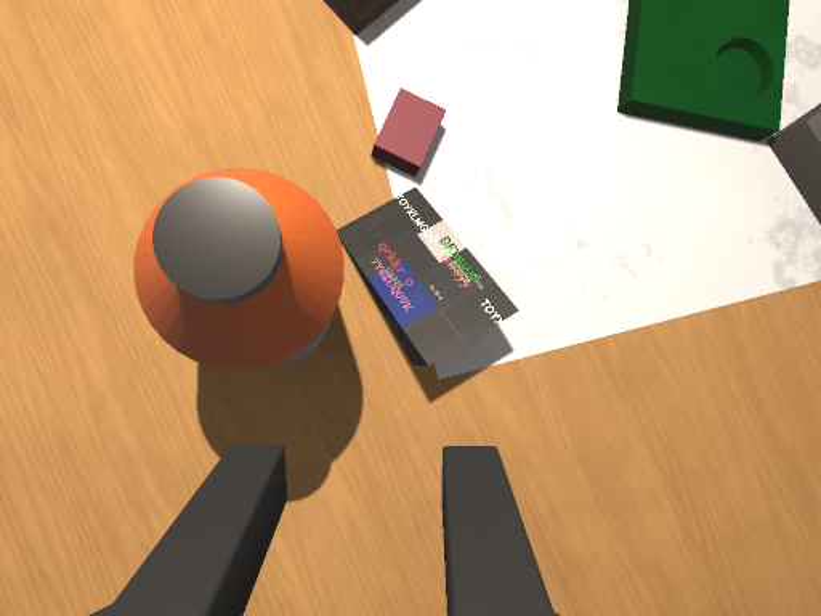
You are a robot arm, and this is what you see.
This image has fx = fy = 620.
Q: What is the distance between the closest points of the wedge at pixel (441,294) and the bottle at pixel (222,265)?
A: approx. 1.4 cm
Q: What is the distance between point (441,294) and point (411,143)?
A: approx. 7.9 cm
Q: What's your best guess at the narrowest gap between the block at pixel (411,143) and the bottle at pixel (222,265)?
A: approx. 5.9 cm
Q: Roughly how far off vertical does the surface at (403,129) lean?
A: approx. 90°
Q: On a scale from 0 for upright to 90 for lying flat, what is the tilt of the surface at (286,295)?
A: approx. 32°
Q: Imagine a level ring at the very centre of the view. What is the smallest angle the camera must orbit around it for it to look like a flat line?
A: approx. 80°
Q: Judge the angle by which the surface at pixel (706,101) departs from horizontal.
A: approx. 0°
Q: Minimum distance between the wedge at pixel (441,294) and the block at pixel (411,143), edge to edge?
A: approx. 0.5 cm
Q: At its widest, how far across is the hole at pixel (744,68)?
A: approx. 3.6 cm
